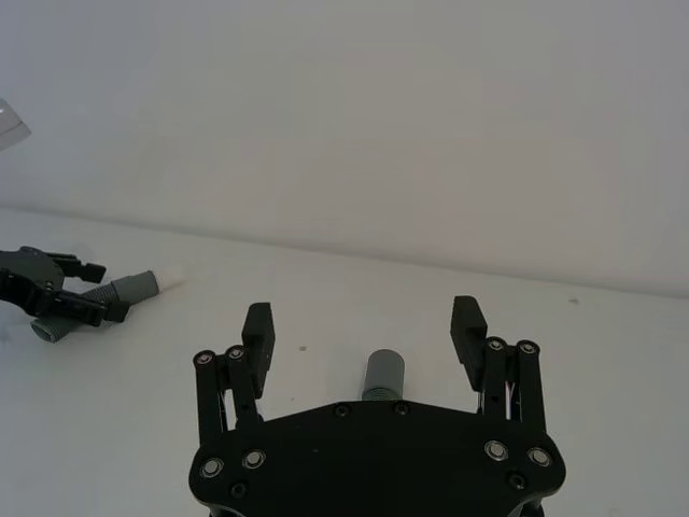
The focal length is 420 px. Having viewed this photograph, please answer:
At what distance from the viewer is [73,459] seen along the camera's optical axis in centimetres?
25.9

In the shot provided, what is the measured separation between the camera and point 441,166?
38.7 cm

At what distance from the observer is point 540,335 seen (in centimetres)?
36.3

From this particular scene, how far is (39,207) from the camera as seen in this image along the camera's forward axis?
0.536 meters

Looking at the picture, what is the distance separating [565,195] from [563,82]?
0.097m

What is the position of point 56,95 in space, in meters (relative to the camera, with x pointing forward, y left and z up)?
(0.442, 0.306, 0.172)

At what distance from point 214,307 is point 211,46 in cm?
23.6

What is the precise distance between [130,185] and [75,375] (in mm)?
252

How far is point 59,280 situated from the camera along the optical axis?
337 millimetres

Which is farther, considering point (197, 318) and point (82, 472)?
point (197, 318)

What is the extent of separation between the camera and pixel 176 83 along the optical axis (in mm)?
408

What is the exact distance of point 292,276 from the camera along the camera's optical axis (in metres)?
0.425

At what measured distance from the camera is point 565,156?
352 millimetres

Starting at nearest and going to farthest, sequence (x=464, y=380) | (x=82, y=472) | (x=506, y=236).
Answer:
(x=82, y=472) < (x=464, y=380) < (x=506, y=236)

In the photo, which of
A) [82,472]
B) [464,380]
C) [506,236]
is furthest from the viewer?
[506,236]

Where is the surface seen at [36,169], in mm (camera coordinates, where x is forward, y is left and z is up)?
(505, 374, 107)

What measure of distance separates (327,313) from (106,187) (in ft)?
1.060

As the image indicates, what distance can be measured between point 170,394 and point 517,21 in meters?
0.372

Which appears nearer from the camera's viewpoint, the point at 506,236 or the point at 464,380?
the point at 464,380

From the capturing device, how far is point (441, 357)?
341mm

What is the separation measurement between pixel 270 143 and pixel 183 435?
0.274m

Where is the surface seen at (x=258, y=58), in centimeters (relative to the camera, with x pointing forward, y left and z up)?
(37.5, 7.8, 17.8)
